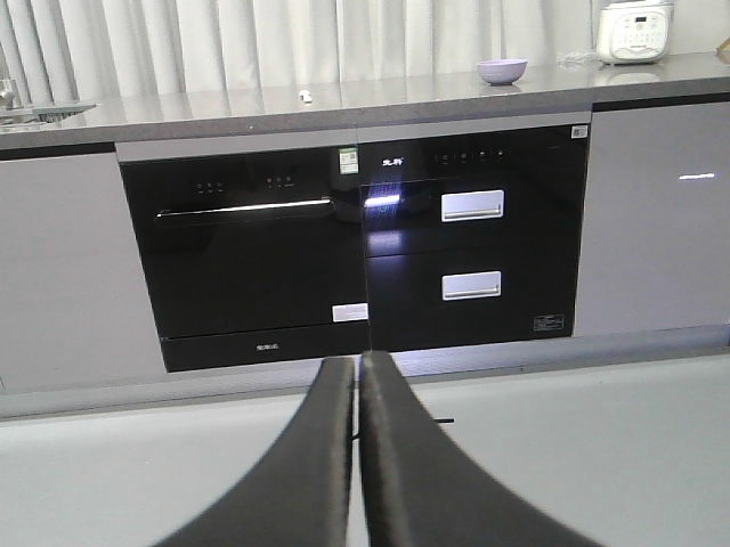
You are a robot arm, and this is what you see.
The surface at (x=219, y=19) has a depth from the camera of 1.85 m.
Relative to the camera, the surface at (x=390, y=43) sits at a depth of 1.90 m.
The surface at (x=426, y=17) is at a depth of 1.87 m.
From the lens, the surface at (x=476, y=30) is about 1.89 m away.
